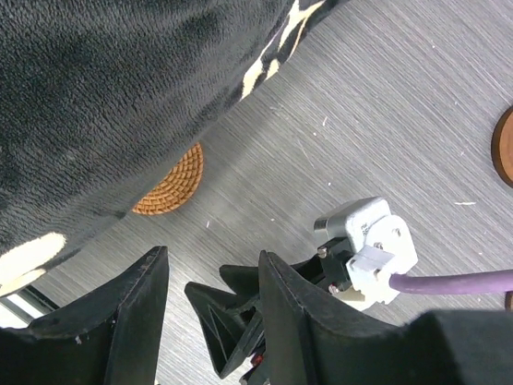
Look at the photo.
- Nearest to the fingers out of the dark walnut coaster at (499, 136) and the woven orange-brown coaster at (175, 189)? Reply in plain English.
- Comparing distances from the fingertips to the dark walnut coaster at (499, 136) and to the woven orange-brown coaster at (175, 189), the shorter one belongs to the woven orange-brown coaster.
